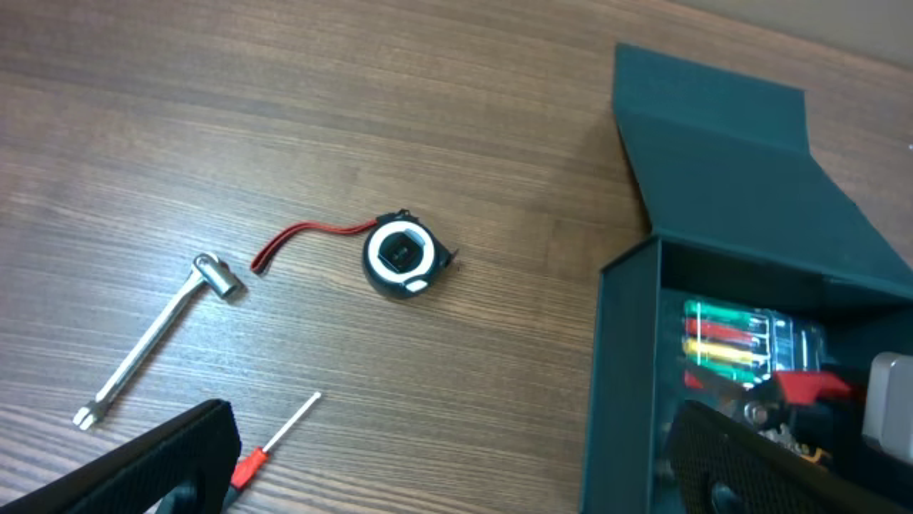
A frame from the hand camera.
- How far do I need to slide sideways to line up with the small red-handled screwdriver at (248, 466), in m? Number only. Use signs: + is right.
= -0.129
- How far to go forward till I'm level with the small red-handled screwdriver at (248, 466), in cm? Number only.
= 12.8
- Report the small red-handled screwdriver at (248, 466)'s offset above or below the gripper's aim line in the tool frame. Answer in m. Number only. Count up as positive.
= -0.169
